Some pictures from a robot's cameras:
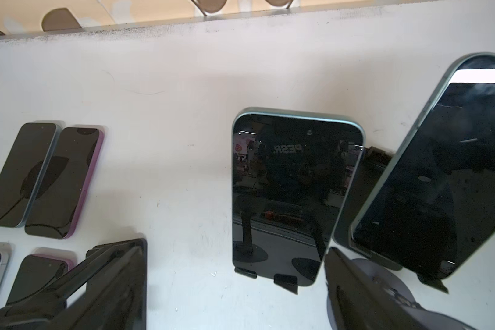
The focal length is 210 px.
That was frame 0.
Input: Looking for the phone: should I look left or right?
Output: left
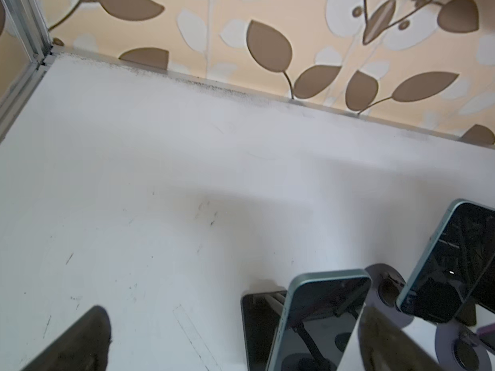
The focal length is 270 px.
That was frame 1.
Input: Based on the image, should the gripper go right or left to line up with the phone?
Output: right
